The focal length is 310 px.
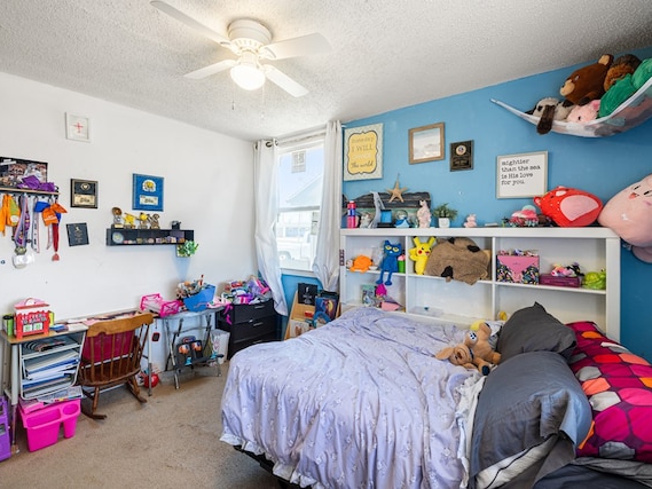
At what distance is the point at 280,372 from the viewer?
1.62 metres

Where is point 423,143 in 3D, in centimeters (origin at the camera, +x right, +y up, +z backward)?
(90, 92, -281)

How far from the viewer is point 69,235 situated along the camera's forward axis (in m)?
2.74

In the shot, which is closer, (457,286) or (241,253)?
(457,286)

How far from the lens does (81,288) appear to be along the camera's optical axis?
2813mm

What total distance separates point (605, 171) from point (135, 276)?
13.1ft

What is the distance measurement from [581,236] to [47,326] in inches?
148

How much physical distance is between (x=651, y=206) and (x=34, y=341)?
4112 mm

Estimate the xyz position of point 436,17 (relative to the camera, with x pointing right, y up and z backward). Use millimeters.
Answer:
(603, 1236, -1666)

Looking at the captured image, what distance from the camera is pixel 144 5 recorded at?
166cm

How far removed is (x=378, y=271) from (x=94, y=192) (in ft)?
8.68

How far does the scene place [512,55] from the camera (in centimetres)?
200

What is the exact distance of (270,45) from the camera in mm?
1699

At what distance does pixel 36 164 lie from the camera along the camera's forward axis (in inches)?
101

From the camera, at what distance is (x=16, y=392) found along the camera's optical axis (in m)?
2.23

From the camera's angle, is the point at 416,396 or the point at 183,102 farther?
the point at 183,102

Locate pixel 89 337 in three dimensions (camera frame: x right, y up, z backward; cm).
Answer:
(-175, -69, -241)

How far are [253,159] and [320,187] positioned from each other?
1.06 meters

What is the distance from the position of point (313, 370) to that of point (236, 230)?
2.69 meters

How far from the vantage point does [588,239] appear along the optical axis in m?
2.04

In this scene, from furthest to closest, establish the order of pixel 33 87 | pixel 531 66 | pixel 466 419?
pixel 33 87
pixel 531 66
pixel 466 419

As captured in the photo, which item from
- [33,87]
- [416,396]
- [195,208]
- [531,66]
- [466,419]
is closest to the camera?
[466,419]

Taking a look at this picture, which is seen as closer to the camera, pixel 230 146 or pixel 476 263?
pixel 476 263
